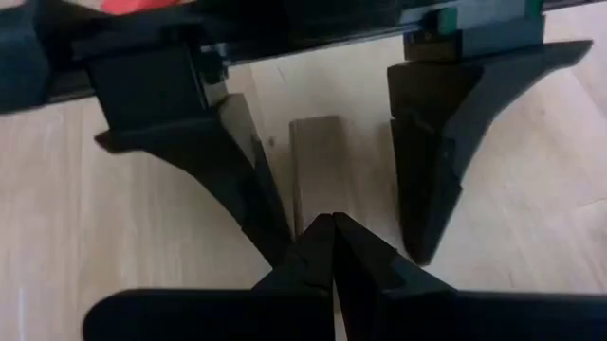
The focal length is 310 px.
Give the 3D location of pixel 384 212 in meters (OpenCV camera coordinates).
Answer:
(0.031, 0.016, 0.120)

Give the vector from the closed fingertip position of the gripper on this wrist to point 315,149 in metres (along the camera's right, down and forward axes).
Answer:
(-0.006, -0.028, 0.026)

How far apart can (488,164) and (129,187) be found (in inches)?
5.92

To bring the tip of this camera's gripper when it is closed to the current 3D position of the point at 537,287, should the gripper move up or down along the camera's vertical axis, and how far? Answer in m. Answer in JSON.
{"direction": "down", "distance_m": 0.021}

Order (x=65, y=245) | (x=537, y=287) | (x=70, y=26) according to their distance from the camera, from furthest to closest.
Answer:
(x=65, y=245)
(x=537, y=287)
(x=70, y=26)

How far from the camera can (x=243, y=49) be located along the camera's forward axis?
0.084 m

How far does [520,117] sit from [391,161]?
56 mm

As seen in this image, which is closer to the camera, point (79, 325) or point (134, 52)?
point (134, 52)

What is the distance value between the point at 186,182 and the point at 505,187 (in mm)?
129

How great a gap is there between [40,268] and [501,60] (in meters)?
0.182

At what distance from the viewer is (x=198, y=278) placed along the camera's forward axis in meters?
0.117

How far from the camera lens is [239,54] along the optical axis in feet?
0.281

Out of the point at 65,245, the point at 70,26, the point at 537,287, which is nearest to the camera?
the point at 70,26

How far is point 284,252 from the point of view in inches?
4.38

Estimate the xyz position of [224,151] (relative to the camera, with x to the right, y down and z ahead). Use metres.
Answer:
(-0.024, -0.006, 0.090)

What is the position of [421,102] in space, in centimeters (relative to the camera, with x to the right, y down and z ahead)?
(3.9, -2.3, 10.1)

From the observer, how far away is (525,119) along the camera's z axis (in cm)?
12.5

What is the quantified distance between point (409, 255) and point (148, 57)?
0.104 metres

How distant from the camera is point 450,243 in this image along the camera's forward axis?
112 mm

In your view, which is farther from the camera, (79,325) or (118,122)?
(79,325)

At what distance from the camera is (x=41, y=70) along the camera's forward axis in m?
0.065

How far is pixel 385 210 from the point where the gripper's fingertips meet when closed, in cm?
2.4

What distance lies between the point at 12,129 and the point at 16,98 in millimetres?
116

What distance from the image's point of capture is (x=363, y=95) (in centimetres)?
13.8

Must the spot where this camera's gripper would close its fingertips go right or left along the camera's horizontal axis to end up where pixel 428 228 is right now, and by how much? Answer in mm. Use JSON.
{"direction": "right", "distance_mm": 32}

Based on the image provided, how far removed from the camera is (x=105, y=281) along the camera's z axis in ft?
0.396

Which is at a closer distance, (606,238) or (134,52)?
(134,52)
